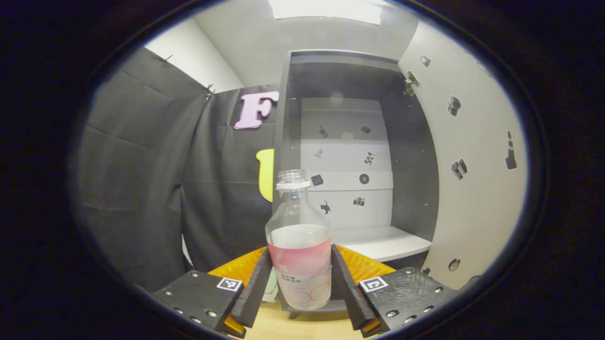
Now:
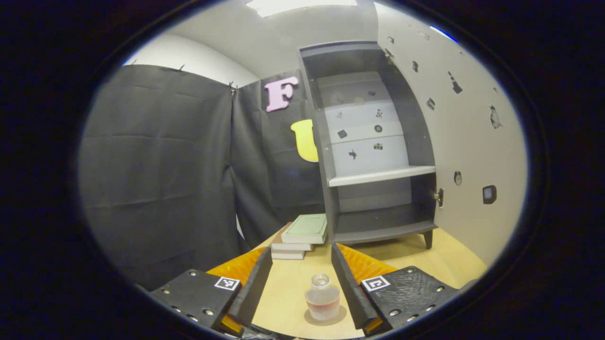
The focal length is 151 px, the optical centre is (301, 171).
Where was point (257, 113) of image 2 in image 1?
[223, 128]
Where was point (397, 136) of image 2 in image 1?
[384, 191]
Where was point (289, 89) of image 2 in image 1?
[268, 106]
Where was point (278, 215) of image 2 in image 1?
[229, 252]
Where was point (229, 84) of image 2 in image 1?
[208, 86]
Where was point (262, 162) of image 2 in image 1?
[215, 190]
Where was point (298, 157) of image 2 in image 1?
[258, 193]
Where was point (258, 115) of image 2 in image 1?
[223, 132]
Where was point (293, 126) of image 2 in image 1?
[259, 154]
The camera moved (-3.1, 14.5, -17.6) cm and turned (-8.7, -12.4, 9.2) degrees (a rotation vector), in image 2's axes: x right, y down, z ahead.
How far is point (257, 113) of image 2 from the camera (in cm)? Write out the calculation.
In image 1: (223, 128)
Lens distortion: too large to triangulate
Depth by eye ≈ 114.3 cm
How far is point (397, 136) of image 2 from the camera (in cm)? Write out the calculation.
In image 1: (384, 191)
Lens distortion: too large to triangulate
Depth by eye ≈ 62.6 cm
